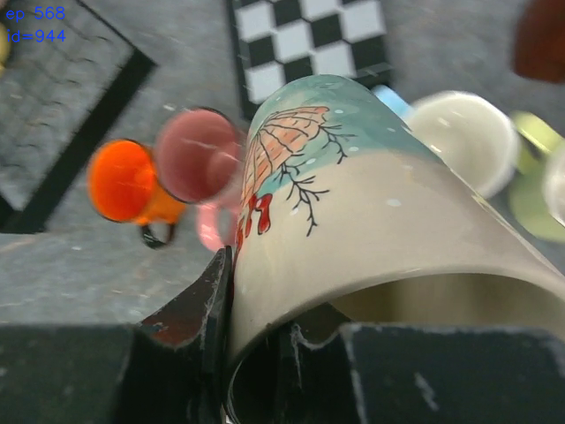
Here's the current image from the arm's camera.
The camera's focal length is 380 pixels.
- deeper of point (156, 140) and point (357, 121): point (156, 140)
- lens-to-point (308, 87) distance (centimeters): 17
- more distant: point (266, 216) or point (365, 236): point (266, 216)
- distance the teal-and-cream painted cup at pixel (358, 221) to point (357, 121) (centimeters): 5
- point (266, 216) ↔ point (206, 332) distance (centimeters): 4
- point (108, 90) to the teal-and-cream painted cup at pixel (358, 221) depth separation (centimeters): 34
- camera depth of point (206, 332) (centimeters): 7
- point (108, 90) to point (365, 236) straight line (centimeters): 43
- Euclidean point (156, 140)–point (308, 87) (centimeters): 36
